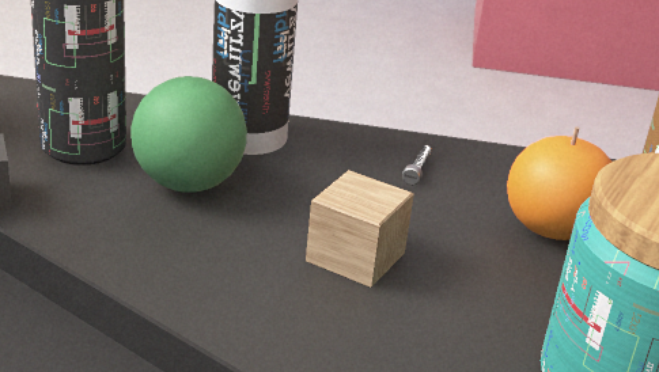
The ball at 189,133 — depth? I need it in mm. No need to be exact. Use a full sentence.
Relative to the camera, the ball at 189,133 sits at a depth of 561 mm.

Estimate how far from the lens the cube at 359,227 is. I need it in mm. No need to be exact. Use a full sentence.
Along the camera's viewing axis, the cube at 359,227 is 524 mm out.

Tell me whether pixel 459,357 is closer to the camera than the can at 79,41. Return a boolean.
true

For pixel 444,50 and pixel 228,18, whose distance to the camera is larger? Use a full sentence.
Given pixel 444,50 and pixel 228,18, the farther one from the lens is pixel 444,50.

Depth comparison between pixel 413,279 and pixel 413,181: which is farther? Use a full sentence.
Between pixel 413,279 and pixel 413,181, the one lying at greater depth is pixel 413,181.

